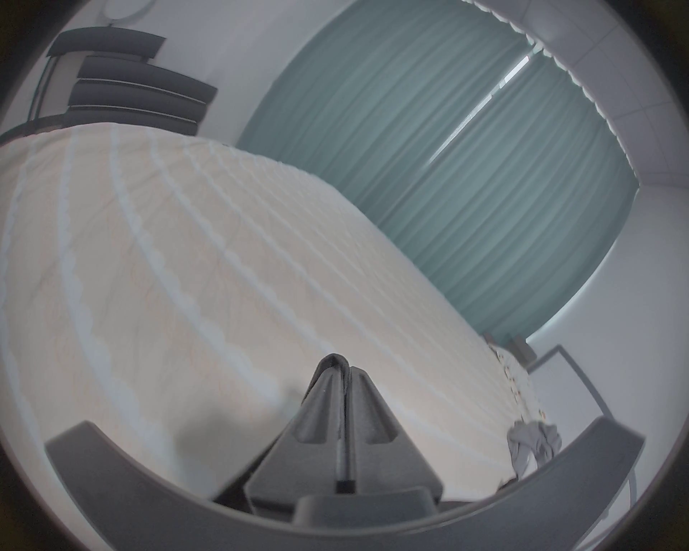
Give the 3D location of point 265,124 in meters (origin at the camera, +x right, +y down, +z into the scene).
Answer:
(-0.755, -1.452, 1.405)

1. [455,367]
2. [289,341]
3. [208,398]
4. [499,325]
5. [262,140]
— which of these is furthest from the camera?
[262,140]

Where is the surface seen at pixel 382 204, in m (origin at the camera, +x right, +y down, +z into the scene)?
(0.291, -0.526, 1.319)

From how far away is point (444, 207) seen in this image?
1177 mm

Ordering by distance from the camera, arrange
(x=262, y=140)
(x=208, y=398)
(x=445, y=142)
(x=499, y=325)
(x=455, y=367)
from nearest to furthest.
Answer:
(x=208, y=398) < (x=455, y=367) < (x=445, y=142) < (x=499, y=325) < (x=262, y=140)

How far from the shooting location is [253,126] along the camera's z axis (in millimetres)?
1443

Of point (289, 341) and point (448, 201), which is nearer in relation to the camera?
point (289, 341)

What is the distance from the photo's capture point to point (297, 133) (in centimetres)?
135.4

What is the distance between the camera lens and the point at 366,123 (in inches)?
46.12

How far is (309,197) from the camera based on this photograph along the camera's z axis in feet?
1.82

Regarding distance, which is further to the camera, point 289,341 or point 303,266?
point 303,266

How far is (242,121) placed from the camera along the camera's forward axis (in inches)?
54.46

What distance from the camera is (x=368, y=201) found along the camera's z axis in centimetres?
134.7

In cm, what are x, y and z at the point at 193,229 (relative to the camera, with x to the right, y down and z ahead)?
(-16.7, -5.0, 17.0)

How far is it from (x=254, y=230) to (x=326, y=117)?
1.58 metres

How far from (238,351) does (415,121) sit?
1.61m

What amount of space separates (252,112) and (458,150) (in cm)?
191.1

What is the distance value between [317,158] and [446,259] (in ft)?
4.26

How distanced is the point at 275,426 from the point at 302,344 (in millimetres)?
80

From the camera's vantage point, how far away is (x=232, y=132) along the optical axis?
1.42m

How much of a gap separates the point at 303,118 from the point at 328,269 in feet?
5.57

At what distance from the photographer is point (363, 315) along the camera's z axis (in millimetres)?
282

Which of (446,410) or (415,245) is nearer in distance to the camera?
(446,410)
